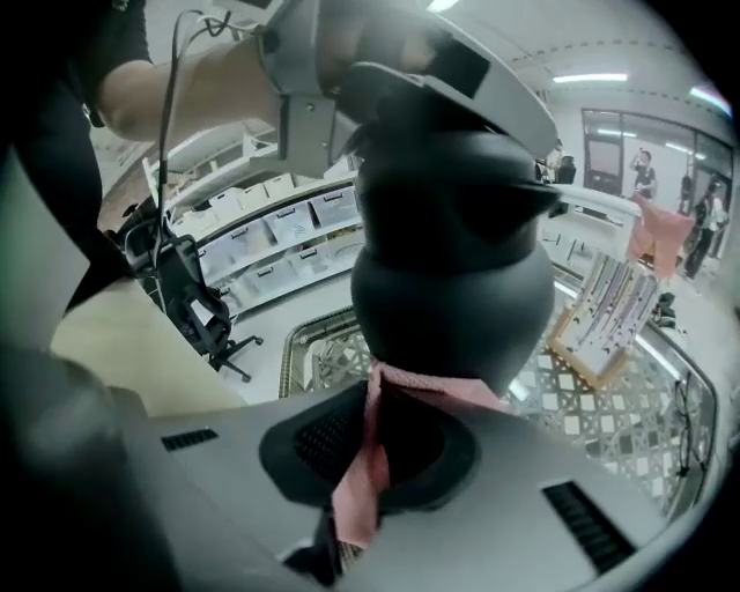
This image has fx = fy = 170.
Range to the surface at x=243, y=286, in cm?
149 cm
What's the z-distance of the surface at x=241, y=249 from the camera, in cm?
136 cm
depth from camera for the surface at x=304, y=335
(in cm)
32 cm
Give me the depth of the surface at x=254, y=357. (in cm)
120 cm
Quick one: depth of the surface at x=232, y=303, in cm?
149 cm
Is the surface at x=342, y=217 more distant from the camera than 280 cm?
no
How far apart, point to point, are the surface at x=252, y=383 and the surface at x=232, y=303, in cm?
94 cm
